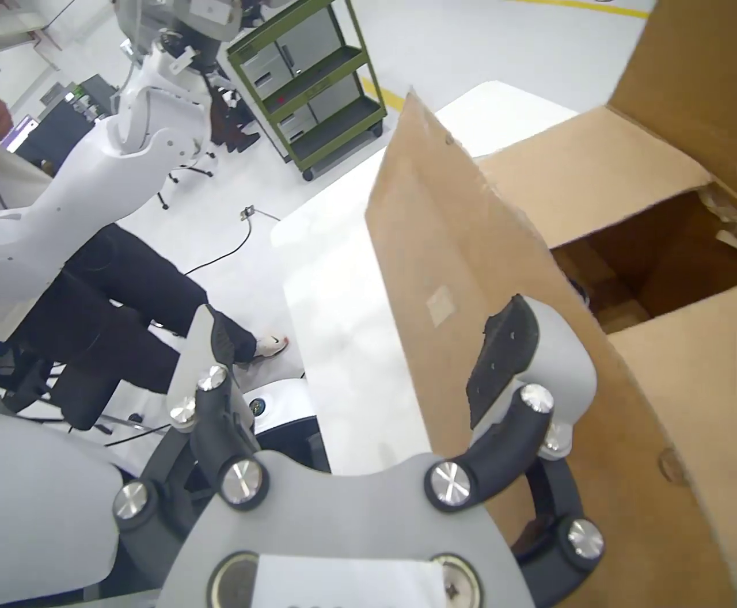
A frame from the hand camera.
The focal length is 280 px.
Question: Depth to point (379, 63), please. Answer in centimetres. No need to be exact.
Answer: 220 cm.

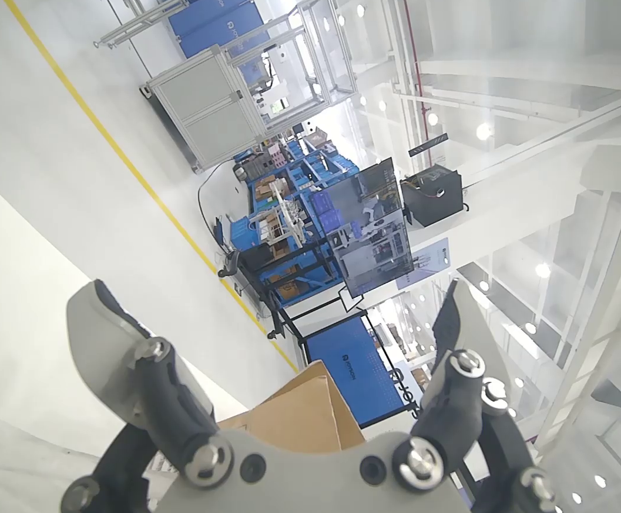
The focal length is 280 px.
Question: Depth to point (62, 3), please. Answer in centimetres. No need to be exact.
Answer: 192 cm.

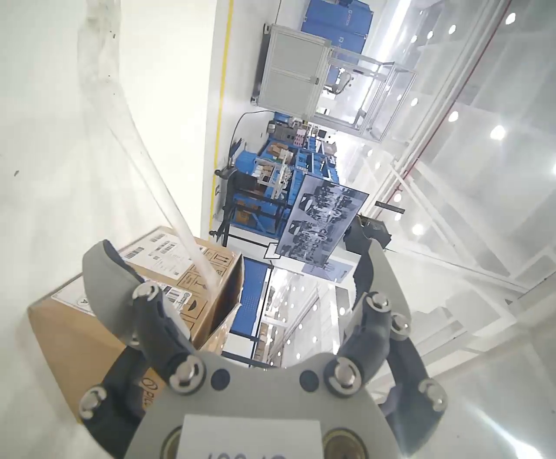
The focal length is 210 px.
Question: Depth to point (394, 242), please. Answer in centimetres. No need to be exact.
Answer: 431 cm.

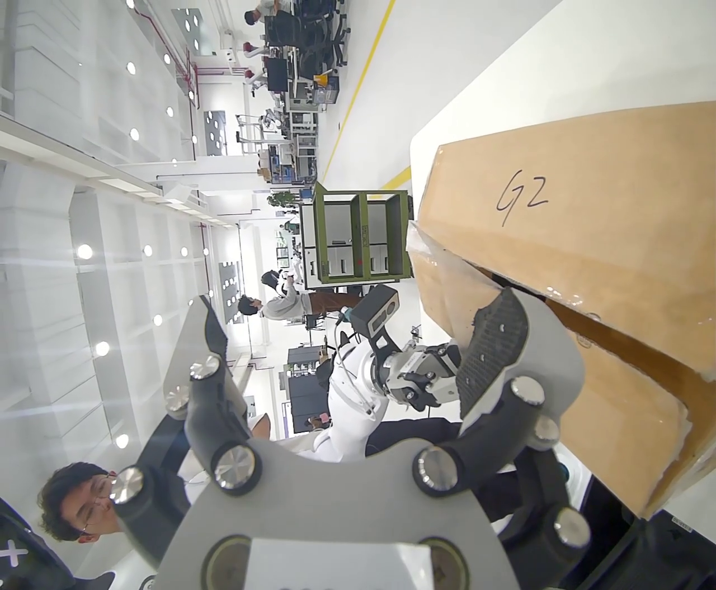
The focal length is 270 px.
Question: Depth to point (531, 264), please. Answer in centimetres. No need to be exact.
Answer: 19 cm.

